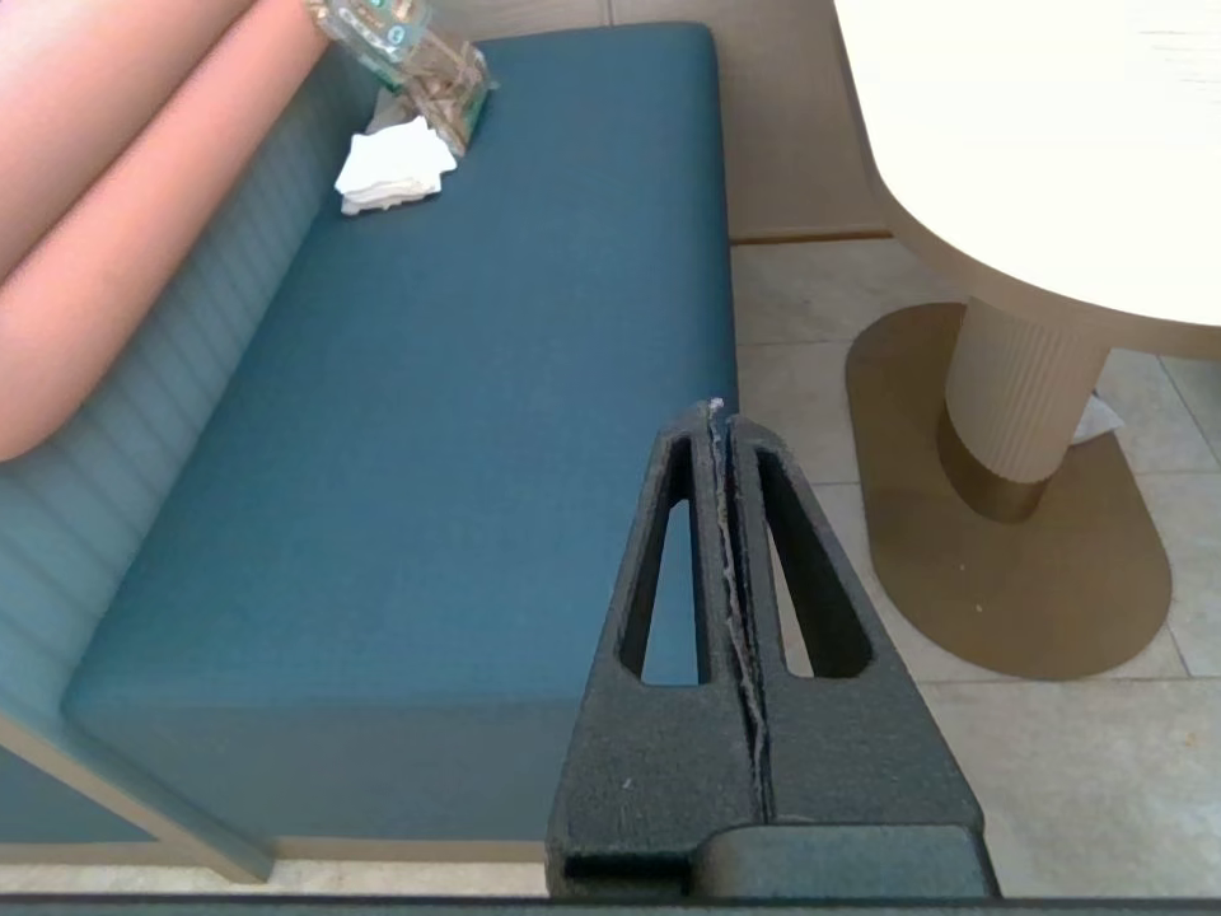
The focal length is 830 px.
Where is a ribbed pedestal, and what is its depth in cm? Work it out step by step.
Pixel: (1018, 407)
Edge pixels: (946, 397), (1071, 438)
Size in the image = sqrt((1071 - 946)^2 + (438 - 397)^2) = 132 px
True size: about 16.9 cm
Depth = focal length * true size / size in the image = 830 * 16.9 / 132 = 106.3 cm
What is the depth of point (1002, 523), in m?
1.183
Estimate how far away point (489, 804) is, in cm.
70.4
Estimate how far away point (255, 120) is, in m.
0.820
